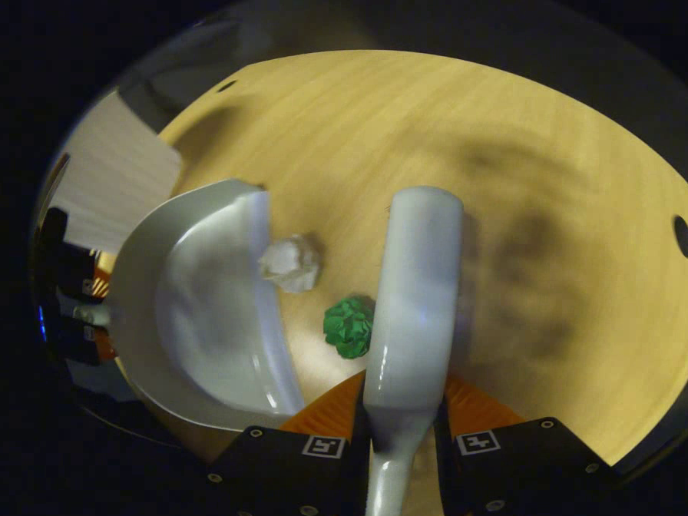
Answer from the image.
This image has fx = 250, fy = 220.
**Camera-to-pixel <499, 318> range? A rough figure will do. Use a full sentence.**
From the viewpoint of this photo, pixel <499, 318> is 13 centimeters away.

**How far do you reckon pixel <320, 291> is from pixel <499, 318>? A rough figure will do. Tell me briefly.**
Pixel <320, 291> and pixel <499, 318> sit about 13 centimeters from each other.

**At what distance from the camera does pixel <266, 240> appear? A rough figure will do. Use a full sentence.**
Seen from the camera, pixel <266, 240> lies at a depth of 21 centimeters.

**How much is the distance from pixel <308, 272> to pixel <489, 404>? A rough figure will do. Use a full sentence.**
Pixel <489, 404> lies at a distance from pixel <308, 272> of about 15 centimeters.

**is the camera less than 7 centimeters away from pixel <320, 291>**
no

